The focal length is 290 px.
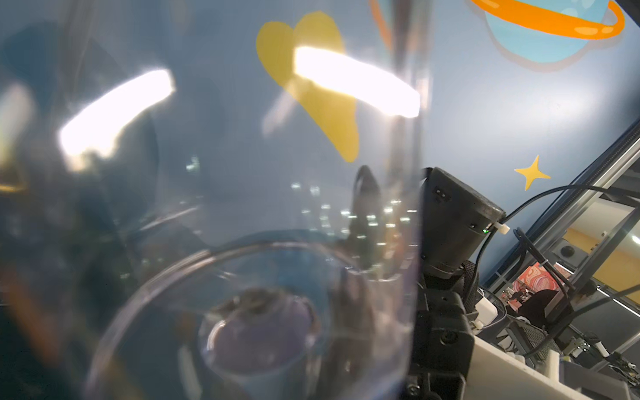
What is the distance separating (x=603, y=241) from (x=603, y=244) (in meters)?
0.014

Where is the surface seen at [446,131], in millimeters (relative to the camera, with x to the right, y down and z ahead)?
(264, -128, 616)

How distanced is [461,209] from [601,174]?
643 millimetres

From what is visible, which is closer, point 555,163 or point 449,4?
point 449,4

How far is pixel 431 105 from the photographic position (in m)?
0.605

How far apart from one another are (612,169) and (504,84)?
0.293 metres

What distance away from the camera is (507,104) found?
1.964 feet

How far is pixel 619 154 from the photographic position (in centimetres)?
59.9

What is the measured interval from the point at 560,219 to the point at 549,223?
0.071ft

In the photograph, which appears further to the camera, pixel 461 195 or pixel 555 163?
pixel 555 163

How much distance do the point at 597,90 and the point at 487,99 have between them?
214mm

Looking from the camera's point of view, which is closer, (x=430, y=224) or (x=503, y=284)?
(x=430, y=224)

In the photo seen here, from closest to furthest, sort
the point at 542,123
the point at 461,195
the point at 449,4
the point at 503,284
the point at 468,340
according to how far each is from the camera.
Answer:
the point at 468,340 → the point at 461,195 → the point at 449,4 → the point at 542,123 → the point at 503,284

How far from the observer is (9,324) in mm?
406

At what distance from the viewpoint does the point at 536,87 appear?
0.589m

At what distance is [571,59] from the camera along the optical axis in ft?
1.889

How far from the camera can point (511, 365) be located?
0.138 meters

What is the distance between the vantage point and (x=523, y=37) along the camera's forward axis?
57.0 cm

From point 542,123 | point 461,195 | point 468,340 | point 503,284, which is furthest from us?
point 503,284

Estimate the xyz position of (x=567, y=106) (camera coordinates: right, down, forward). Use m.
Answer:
(0.500, -0.173, 0.595)

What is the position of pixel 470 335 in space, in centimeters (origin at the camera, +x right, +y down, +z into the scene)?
(7.8, 6.6, 14.2)

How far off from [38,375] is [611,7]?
1.071m

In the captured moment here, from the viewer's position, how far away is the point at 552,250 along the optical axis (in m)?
0.658
